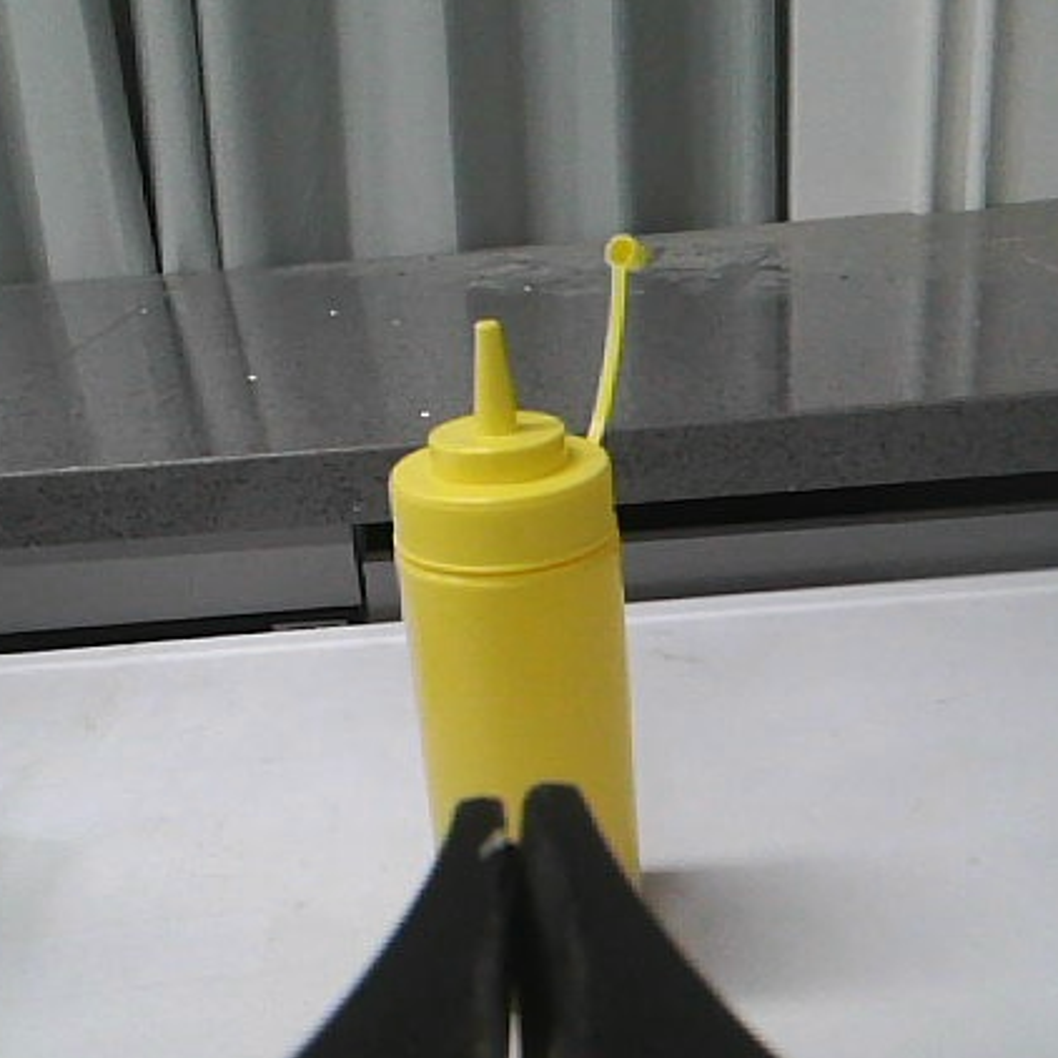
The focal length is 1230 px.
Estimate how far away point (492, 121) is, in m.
1.18
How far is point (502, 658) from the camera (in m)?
0.32
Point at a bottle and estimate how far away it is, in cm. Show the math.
Pixel: (505, 502)
Edge pixels: (405, 608), (623, 595)
Size in the image = √((623 − 405)² + (608 − 595)²) = 218 px
Physical size ≈ 5.9 cm
Depth = focal length × physical size / size in the image = 1230 × 5.9 / 218 = 33.3 cm
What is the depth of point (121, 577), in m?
0.64
